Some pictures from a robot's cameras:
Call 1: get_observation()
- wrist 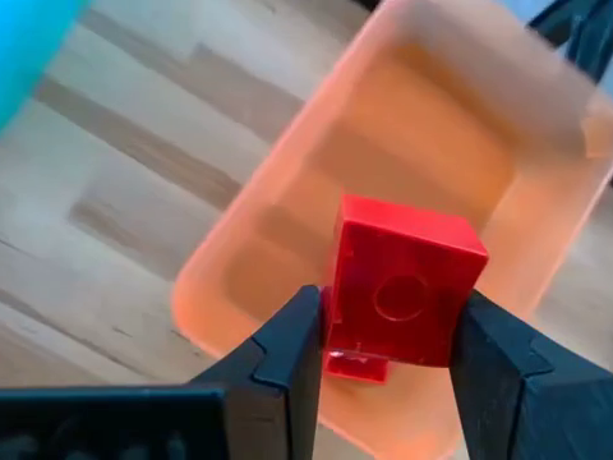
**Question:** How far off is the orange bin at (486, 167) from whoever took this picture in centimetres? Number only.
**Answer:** 23.9

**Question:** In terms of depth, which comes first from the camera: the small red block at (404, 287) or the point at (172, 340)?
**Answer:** small red block at (404, 287)

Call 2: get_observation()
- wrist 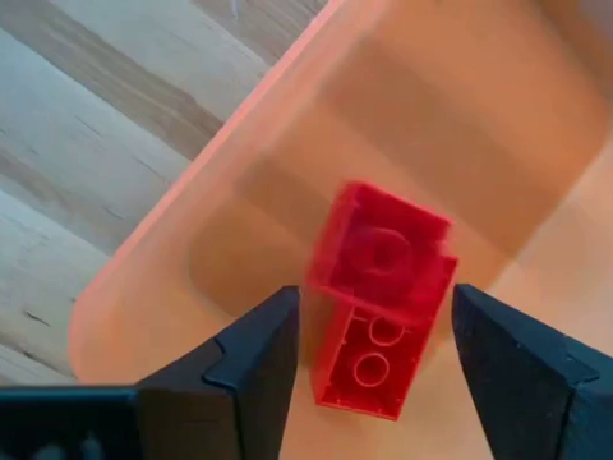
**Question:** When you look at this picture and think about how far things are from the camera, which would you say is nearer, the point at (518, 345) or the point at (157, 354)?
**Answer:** point at (518, 345)

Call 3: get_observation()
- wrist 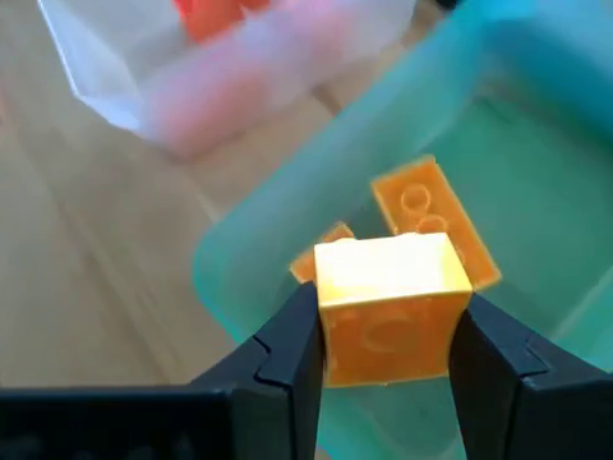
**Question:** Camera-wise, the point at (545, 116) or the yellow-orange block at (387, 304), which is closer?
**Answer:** yellow-orange block at (387, 304)

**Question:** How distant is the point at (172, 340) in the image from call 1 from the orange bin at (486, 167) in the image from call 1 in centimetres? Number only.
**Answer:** 19.9

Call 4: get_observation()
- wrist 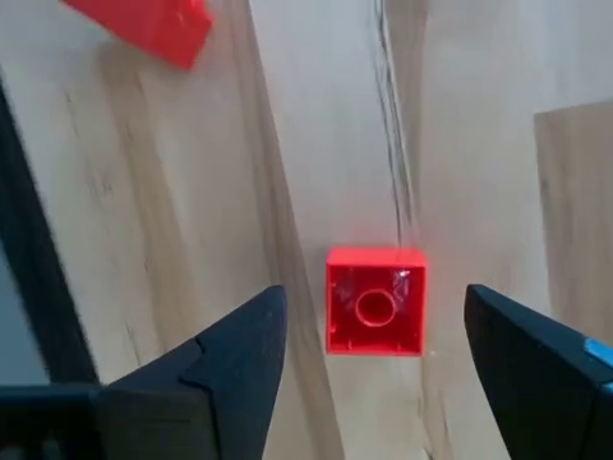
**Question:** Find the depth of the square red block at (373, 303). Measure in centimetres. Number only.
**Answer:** 13.4

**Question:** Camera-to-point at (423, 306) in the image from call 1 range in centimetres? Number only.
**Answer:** 8.7

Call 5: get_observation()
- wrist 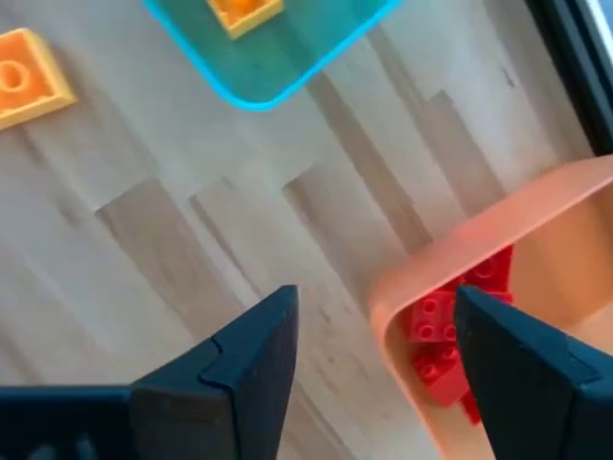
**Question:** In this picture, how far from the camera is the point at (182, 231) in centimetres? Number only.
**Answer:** 24.0

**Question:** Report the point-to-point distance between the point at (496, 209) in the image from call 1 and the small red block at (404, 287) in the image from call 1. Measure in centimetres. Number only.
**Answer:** 18.0

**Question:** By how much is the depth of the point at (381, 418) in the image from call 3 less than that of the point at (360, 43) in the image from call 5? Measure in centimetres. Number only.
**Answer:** 5.3

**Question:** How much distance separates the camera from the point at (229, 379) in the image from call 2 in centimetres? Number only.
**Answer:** 6.2

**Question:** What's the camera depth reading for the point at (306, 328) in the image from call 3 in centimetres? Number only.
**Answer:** 8.0

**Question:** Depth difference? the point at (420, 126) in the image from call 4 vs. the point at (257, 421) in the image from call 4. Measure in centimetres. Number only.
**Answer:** 5.8

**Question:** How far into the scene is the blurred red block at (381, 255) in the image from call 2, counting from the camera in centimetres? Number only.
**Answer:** 12.8

